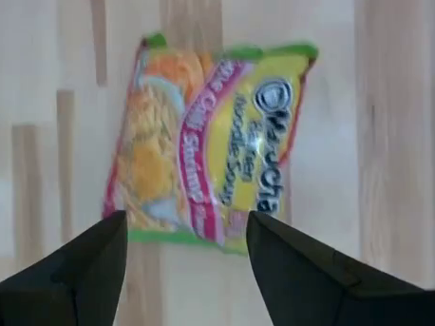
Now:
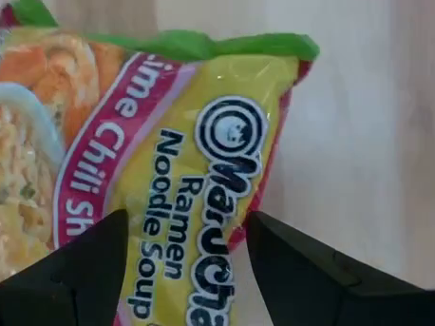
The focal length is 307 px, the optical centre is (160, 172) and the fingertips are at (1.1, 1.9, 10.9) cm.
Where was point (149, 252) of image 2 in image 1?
[232, 167]
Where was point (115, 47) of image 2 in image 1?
[209, 56]
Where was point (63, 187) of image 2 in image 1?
[183, 127]
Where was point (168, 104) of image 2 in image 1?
[239, 83]
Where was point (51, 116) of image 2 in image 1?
[178, 90]
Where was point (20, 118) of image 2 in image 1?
[160, 92]
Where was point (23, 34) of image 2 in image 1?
[158, 51]
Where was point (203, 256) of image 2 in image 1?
[266, 168]
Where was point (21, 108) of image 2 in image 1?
[161, 87]
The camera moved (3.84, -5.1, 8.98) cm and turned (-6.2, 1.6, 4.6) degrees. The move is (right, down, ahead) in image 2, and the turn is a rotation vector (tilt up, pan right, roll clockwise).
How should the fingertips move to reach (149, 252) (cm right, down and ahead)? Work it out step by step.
Match in image 1: (232, 167)
Lens distortion: small
Corrected for the turn = (232, 167) rotated by (6.2, -1.6, -4.6) degrees = (222, 128)
Disparity in y = 128 - 252 = -124 px
Pixels from centre = 128 - 172 = -44 px
Depth = (focal length * move down - pixels from centre * move ahead) / disparity = (307 * (-5.1) - (-44) * 8.98) / (-124) = (-1565.7 - (-395.12)) / (-124) = -1170.58 / (-124) = 9.4 cm
Right of the camera = (x - centre x) * depth / focal length = (149 - 160) * 9.4 / 307 = -0.3 cm
Down from the camera = (y - centre y) * depth / focal length = (252 - 172) * 9.4 / 307 = 2.4 cm
Offset = (right, down, depth) - fingertips = (-0.3, 2.4, 9.4) - (1.1, 1.9, 10.9) = (-1.4, 0.5, -1.5) cm
Is that point where the fingertips would close? yes
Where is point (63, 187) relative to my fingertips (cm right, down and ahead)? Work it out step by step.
Match in image 1: (183, 127)
Lens distortion: small
Corrected for the turn = (183, 127) rotated by (6.2, -1.6, -4.6) degrees = (170, 91)
Disparity in x = 170 - 63 = 107 px
Pixels from centre = 170 - 160 = 10 px
Depth = (focal length * move right - pixels from centre * move ahead) / disparity = (307 * 3.84 - 10 * 8.98) / 107 = (1178.88 - 89.8) / 107 = 1089.08 / 107 = 10.2 cm
Right of the camera = (x - centre x) * depth / focal length = (63 - 160) * 10.2 / 307 = -3.2 cm
Down from the camera = (y - centre y) * depth / focal length = (187 - 172) * 10.2 / 307 = 0.5 cm
Offset = (right, down, depth) - fingertips = (-3.2, 0.5, 10.2) - (1.1, 1.9, 10.9) = (-4.3, -1.4, -0.7) cm
Is that point where the fingertips would close? maybe
